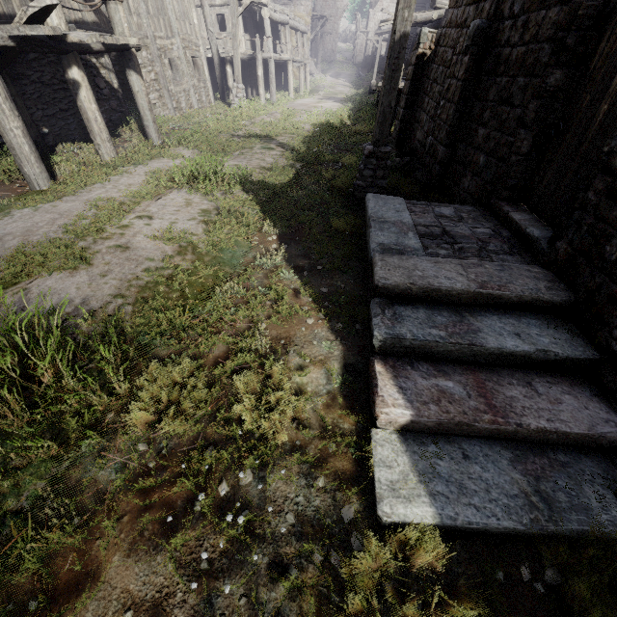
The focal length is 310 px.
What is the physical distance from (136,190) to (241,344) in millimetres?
5135

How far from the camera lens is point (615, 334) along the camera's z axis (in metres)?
3.12

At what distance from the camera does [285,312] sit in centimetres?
417

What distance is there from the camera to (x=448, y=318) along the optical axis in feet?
11.5

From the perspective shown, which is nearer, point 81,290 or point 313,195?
point 81,290

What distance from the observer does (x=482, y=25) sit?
6.16 m

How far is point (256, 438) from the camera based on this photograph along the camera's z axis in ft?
9.37

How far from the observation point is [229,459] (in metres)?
2.75

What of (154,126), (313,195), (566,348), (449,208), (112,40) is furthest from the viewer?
(154,126)

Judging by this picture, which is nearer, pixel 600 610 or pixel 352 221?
pixel 600 610

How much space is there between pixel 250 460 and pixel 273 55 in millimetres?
26429

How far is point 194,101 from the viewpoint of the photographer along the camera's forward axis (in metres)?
16.0

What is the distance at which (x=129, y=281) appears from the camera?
414cm

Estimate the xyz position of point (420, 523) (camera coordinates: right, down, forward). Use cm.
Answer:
(85, 163, 235)

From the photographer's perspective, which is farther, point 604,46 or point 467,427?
point 604,46

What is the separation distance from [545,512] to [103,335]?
449 cm

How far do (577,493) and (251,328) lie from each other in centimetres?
356

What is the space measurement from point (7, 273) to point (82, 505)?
3.46 metres

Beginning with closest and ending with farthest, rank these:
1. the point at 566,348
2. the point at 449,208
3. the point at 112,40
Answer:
the point at 566,348 < the point at 449,208 < the point at 112,40

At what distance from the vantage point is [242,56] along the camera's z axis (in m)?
20.5

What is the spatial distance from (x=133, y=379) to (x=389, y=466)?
2616 millimetres

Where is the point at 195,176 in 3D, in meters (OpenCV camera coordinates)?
(-2.62, -3.04, 7.13)

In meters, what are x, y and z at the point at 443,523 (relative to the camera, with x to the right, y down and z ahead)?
(1.02, 1.62, 2.33)
